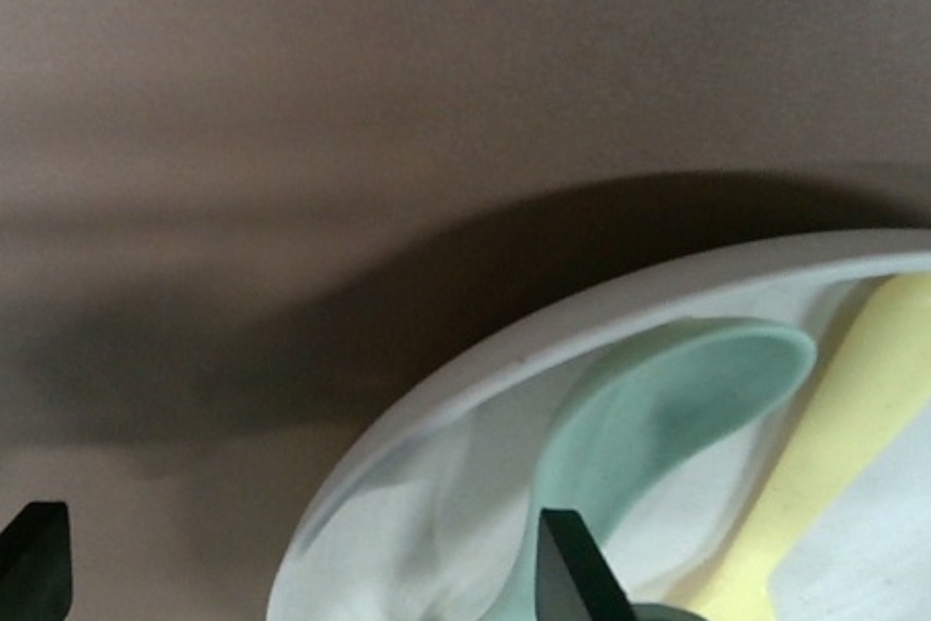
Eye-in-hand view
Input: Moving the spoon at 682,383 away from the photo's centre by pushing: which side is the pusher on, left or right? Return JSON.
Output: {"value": "left"}
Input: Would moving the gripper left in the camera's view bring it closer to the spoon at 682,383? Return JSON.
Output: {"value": "no"}
